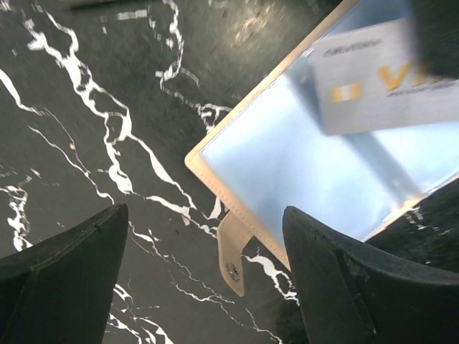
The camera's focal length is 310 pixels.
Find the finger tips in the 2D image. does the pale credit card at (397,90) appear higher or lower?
Higher.
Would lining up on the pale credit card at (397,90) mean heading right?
Yes.
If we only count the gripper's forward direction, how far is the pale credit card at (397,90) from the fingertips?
20 mm.
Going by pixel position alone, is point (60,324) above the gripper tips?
No.
